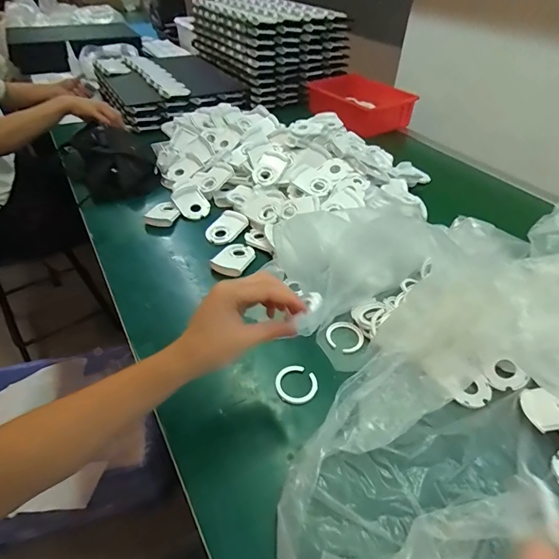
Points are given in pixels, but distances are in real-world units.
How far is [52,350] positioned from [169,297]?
1.167 metres

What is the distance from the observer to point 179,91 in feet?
3.612

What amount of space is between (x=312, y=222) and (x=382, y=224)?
108 mm

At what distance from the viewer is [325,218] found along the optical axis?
0.578 meters

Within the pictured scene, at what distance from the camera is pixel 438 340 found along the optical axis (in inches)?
18.41

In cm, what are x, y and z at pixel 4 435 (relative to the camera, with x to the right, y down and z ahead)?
(-25.1, 14.2, 34.3)

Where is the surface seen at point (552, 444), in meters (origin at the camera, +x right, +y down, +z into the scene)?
(0.304, 0.184, 0.418)

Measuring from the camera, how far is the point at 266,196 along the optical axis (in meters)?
0.741

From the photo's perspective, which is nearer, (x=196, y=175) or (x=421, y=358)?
(x=421, y=358)

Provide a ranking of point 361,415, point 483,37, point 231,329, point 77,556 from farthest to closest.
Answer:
point 483,37 → point 77,556 → point 361,415 → point 231,329

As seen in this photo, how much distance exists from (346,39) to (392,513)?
1.388m

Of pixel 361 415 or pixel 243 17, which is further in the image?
pixel 243 17

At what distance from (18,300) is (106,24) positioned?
145.2 centimetres

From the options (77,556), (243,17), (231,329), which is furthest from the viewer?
(243,17)

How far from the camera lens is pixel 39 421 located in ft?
1.152

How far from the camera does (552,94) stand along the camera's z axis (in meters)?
1.734

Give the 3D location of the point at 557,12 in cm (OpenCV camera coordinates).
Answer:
(113.7, -109.4, 153.4)

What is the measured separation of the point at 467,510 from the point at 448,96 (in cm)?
199.0

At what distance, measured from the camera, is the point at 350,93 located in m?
1.263

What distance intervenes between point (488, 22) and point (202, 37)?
1.199m

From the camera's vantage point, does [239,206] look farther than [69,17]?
No

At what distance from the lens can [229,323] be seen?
35.0 centimetres

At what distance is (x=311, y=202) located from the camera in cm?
71.0
